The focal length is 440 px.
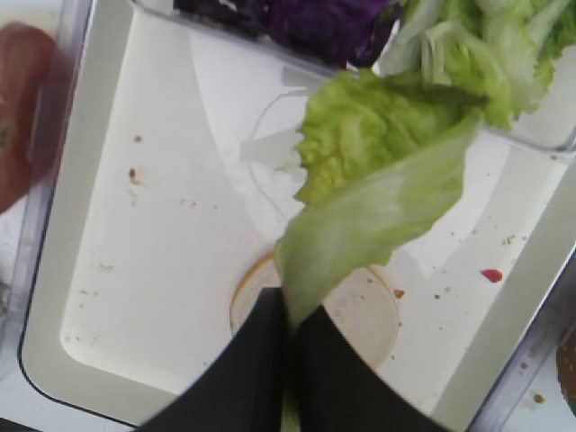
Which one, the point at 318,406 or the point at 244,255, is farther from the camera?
the point at 244,255

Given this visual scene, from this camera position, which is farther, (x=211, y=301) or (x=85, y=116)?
(x=211, y=301)

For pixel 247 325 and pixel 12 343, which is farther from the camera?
pixel 12 343

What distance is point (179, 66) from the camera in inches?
8.88

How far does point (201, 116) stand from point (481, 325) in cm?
19.5

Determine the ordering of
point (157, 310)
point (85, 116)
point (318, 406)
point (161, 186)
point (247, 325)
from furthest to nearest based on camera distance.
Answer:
point (157, 310)
point (161, 186)
point (85, 116)
point (247, 325)
point (318, 406)

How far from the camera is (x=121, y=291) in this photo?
262 mm

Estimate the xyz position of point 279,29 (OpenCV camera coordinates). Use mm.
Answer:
(-5, -75, 190)

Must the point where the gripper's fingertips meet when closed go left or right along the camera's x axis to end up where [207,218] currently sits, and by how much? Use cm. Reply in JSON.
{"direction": "left", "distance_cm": 4.6}

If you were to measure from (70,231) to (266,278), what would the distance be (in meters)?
0.112

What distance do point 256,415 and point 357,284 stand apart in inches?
6.96

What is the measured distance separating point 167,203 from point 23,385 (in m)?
0.159

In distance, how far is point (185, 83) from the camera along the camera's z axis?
0.228 m

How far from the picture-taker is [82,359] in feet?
0.911

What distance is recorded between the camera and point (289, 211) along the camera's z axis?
242 mm

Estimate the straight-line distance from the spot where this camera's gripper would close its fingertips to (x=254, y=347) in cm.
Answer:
3.4

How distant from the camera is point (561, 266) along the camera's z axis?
22.3 centimetres

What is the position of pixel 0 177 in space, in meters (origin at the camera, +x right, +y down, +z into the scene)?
(-0.131, -0.011, 0.200)

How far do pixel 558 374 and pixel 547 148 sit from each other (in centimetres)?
11.7

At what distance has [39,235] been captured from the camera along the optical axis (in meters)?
0.232

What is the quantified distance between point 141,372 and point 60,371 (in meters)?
0.048

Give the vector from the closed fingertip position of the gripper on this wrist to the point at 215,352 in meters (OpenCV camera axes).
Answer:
(-0.045, 0.058, 0.150)

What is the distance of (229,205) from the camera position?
0.798 ft

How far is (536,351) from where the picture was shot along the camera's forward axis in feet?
0.824

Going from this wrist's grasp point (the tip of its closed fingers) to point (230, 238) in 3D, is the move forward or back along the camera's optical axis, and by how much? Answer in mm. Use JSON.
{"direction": "forward", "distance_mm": 129}

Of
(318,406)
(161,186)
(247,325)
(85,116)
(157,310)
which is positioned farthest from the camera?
(157,310)

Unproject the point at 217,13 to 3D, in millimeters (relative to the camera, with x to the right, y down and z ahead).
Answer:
(-33, -85, 199)
